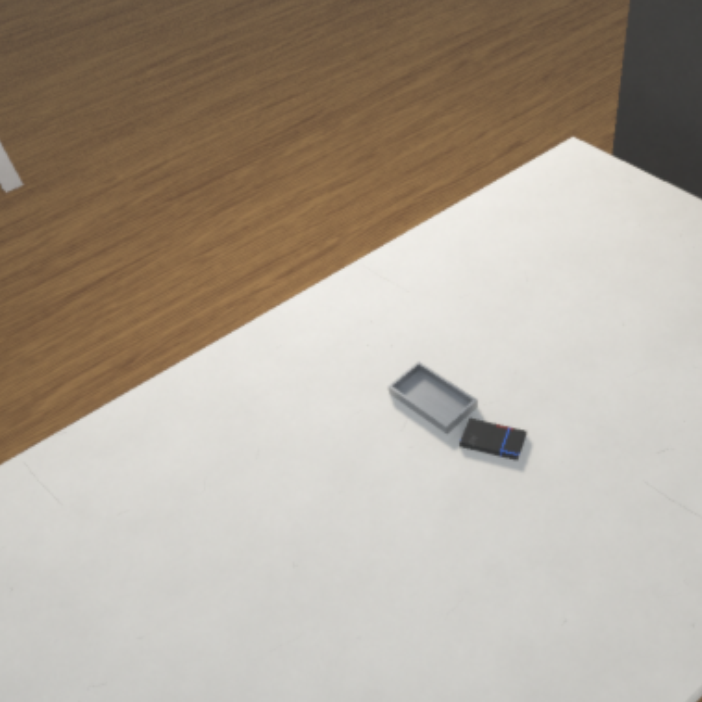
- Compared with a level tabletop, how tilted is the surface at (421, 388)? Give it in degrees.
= 1
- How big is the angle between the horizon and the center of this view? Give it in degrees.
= 45
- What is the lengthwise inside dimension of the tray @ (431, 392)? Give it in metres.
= 0.069
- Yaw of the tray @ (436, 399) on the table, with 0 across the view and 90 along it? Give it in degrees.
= 48
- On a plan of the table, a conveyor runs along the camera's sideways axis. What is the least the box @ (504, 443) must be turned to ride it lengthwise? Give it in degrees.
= 24
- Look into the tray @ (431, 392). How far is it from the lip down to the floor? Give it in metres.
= 0.008
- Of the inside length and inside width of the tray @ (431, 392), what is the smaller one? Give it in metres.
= 0.036
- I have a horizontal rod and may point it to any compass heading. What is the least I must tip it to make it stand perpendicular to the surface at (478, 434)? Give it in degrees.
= 90
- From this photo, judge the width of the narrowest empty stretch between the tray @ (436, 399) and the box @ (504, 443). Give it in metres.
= 0.006
